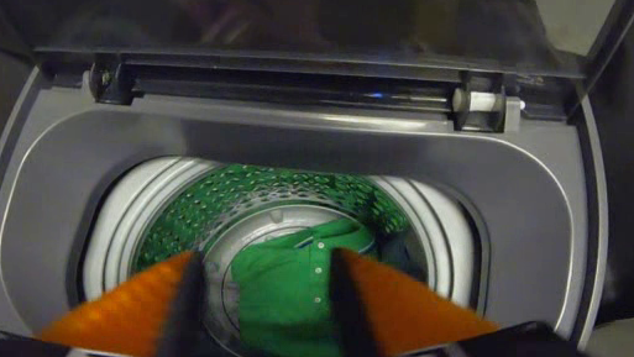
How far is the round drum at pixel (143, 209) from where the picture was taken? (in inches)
approx. 11.0 inches
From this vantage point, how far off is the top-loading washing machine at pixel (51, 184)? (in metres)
approx. 0.232 metres
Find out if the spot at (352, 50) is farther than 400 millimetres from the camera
no
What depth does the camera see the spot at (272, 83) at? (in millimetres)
approx. 228 millimetres
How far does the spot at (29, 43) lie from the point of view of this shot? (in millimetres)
approx. 203 millimetres
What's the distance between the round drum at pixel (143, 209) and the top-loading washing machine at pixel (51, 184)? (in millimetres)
approx. 72 millimetres
